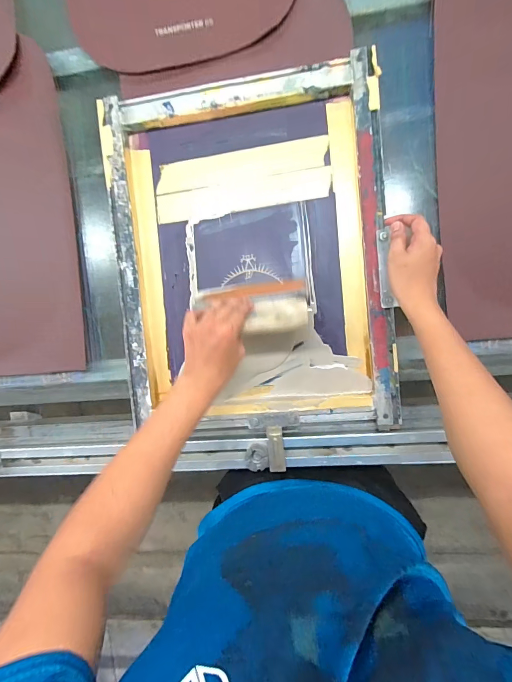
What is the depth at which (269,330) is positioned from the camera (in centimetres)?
46.8

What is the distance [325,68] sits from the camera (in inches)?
20.52

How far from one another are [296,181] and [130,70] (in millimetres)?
350

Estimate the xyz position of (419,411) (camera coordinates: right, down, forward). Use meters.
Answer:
(0.273, 0.119, 0.578)

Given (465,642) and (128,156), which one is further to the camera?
(128,156)

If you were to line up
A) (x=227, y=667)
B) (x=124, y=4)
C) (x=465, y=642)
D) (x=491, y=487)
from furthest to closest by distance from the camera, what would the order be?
(x=124, y=4), (x=491, y=487), (x=465, y=642), (x=227, y=667)

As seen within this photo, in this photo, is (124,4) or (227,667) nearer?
(227,667)

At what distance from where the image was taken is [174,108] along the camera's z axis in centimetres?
55.3

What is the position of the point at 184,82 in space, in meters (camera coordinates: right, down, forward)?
(-0.126, -0.452, 0.602)

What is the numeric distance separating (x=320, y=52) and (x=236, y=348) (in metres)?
0.501

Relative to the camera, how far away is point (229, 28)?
568 mm

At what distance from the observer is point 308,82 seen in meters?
0.522

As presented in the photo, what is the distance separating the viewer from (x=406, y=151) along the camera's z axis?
534mm

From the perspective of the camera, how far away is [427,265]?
43.6 cm

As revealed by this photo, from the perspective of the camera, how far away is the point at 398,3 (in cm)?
51.9

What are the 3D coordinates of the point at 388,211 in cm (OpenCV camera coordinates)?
(21.0, -20.5, 54.5)

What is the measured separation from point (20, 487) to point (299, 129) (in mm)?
2011

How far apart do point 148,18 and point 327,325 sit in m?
0.578

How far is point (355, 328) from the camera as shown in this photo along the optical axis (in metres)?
0.560

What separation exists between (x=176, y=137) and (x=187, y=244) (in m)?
0.175

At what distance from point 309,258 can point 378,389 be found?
0.771ft

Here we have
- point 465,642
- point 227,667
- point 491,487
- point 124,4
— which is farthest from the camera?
point 124,4

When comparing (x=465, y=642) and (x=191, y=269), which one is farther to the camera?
(x=191, y=269)
